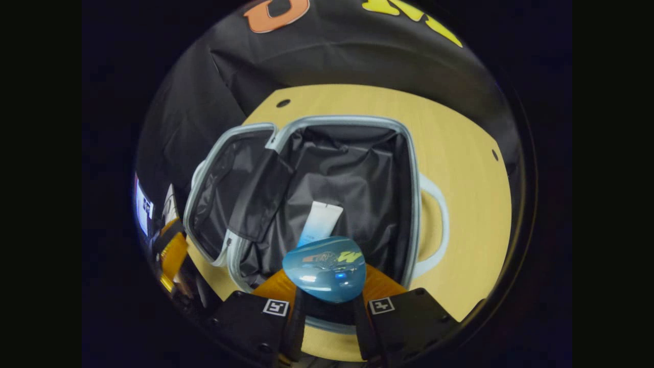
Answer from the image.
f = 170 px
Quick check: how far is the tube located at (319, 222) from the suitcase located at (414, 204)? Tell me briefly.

Looks like 5.5 in.

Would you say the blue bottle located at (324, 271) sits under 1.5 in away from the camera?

No.

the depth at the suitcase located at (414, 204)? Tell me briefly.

Somewhere near 6.6 in.

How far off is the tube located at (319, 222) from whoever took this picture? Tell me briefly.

Its depth is about 9.4 in.

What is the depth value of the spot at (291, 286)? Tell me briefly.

3.3 in from the camera.

